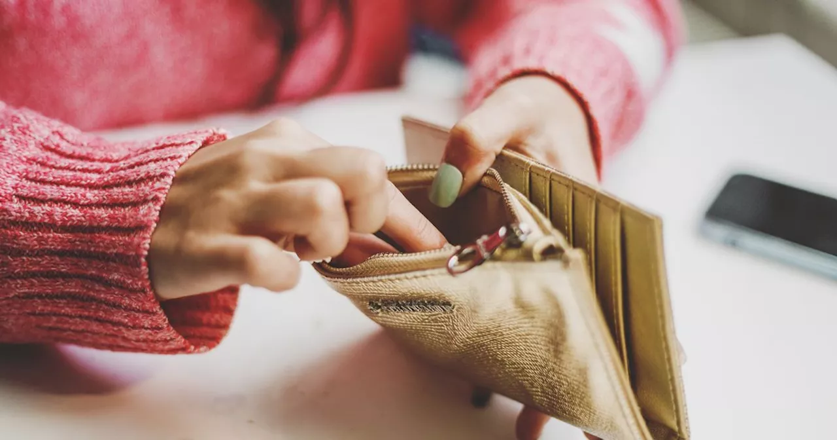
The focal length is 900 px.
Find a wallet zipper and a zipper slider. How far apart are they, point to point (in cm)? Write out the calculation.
Wallet zipper: at (457, 255), depth: about 31.4 cm
Zipper slider: at (486, 247), depth: about 31.0 cm
Difference across the image: about 1.0 cm
Depth difference = 31.4 - 31.0 = 0.4 cm
Distance = sqrt(difference across the image^2 + depth difference^2) = sqrt(1.0^2 + 0.4^2) = 1.1 cm
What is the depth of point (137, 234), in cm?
33.8
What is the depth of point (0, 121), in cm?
39.1
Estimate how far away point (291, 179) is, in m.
0.32
